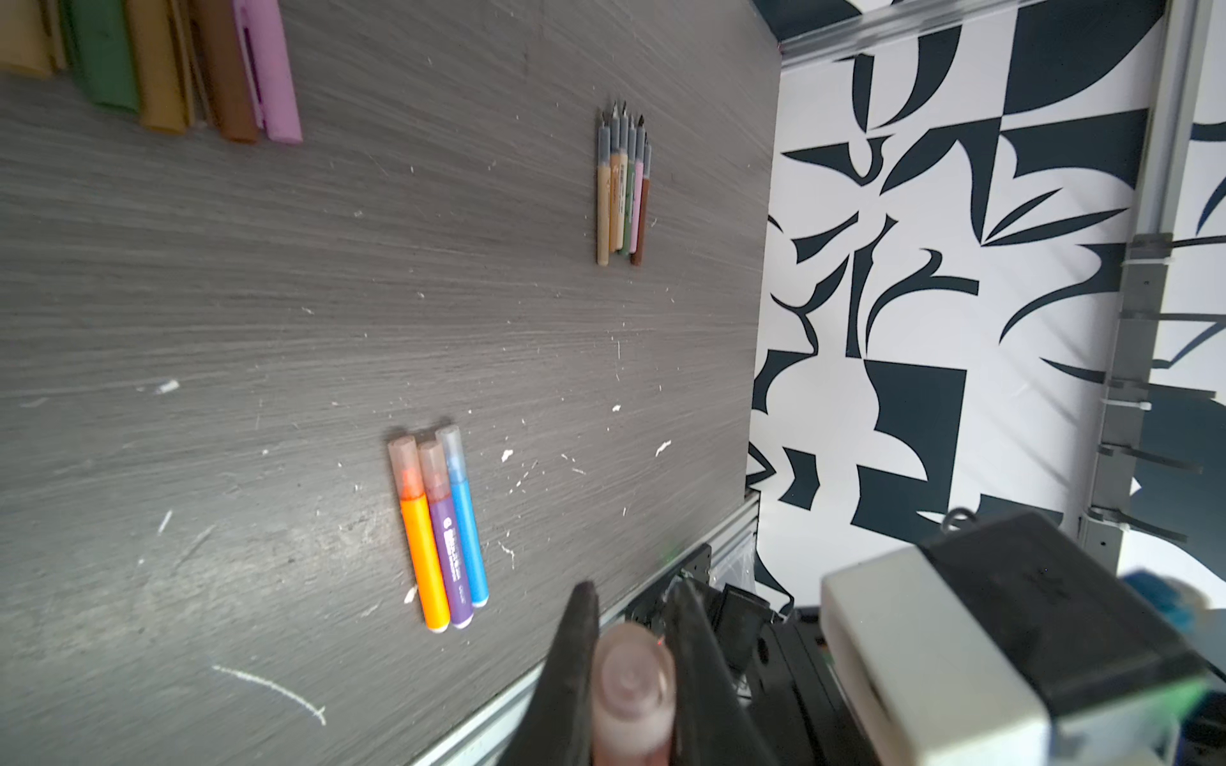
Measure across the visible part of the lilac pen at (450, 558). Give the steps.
Actual span ≈ 13.5 cm
Opposite edges: (428, 441), (464, 627)
Span in pixels = √((464 − 428)² + (627 − 441)²) = 189 px
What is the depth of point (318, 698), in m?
0.25
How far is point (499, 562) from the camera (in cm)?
34.8
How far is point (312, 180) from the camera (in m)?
0.22
